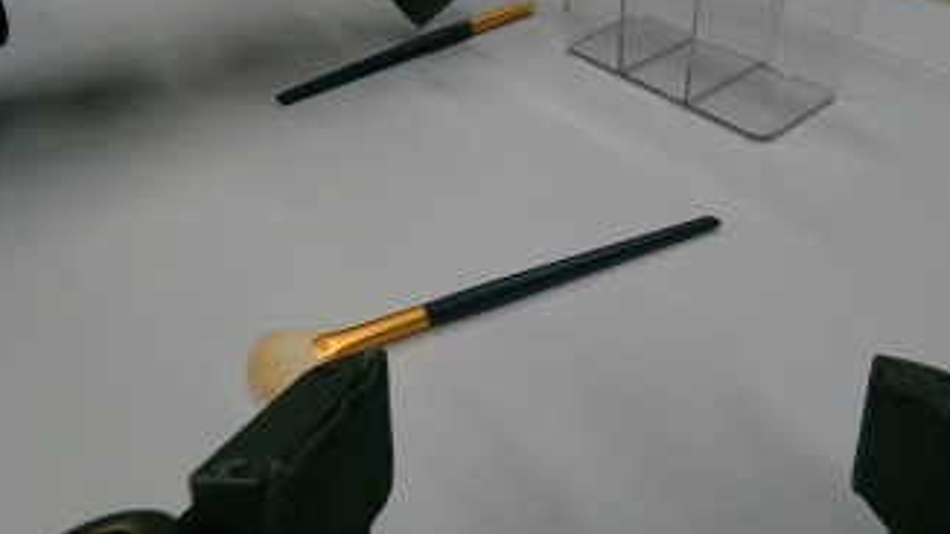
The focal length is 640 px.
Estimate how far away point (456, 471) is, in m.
0.171
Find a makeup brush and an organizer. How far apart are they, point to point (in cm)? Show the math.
Makeup brush: at (287, 351), depth ≈ 19.2 cm
Organizer: at (741, 51), depth ≈ 25.5 cm
Gap in the image plane ≈ 19.7 cm
Depth gap = 25.5 - 19.2 = 6.3 cm
Straight-line distance = √(gap in the image plane² + depth gap²) = √(19.7² + 6.3²) = 20.7 cm
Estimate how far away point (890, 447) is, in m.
0.088
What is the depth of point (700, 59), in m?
0.269
